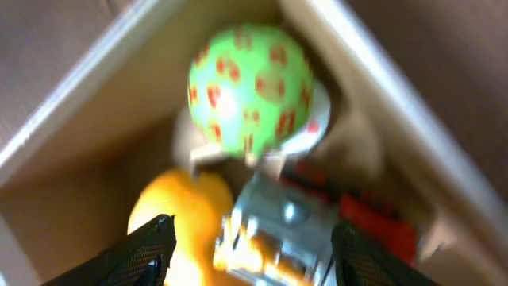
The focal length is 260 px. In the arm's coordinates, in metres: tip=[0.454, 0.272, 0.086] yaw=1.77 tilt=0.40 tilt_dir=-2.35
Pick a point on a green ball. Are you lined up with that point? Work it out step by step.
Green ball: at (251, 79)
Going straight down, the gripper lands at: (282, 179)
Gap right in the image ≈ -0.007 m
Gap up in the image ≈ 0.062 m
Image right, in the arm's axes = (cos(yaw), sin(yaw)) = (cos(1.77), sin(1.77)) = (-0.198, 0.980)
Image up, in the arm's axes = (-sin(yaw), cos(yaw)) = (-0.980, -0.198)
Move = gap right × image right + gap up × image up = -0.007 × (-0.198, 0.980) + 0.062 × (-0.980, -0.198) = (-0.059, -0.019) m
Goal = tip + move = (0.454, 0.272) + (-0.059, -0.019) = (0.395, 0.253) m
Length of the move = √((-0.059)² + (-0.019)²) = 0.062 m
Lined up (within 0.02 m)? 0.062 ≥ 0.02, so no
